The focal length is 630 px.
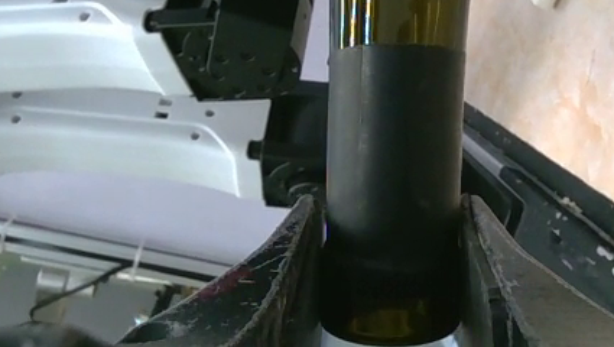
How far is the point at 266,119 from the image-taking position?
1.348ft

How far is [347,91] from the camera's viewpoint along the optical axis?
0.131 metres

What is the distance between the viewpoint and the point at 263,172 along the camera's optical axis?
409 millimetres

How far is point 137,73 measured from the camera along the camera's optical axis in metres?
0.349

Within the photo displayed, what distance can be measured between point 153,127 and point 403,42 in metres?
0.309

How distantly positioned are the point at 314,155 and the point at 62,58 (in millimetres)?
150

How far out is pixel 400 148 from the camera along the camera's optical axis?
129 mm

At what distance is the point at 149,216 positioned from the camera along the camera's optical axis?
76.7 cm

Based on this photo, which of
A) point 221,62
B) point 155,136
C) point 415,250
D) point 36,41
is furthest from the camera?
point 155,136

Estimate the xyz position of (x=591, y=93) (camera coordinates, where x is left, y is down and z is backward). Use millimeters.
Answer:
(-159, -44, -327)

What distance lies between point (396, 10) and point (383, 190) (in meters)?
0.037

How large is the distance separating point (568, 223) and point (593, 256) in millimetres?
30

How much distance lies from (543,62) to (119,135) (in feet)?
0.900

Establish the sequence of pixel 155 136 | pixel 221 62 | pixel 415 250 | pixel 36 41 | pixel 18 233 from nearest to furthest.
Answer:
pixel 415 250, pixel 221 62, pixel 36 41, pixel 155 136, pixel 18 233

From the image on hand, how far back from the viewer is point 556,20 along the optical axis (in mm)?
379

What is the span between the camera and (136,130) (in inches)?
16.30

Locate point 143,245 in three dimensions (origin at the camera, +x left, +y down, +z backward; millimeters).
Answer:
(185, 81, -778)

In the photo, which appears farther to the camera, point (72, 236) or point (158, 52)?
point (72, 236)

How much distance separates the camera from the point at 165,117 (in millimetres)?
415

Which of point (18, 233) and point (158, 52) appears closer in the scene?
point (158, 52)

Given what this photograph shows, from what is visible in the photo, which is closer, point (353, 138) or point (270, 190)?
point (353, 138)

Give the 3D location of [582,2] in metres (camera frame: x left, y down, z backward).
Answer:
(-0.168, -0.105, -0.355)

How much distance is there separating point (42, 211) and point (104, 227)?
6.8 centimetres
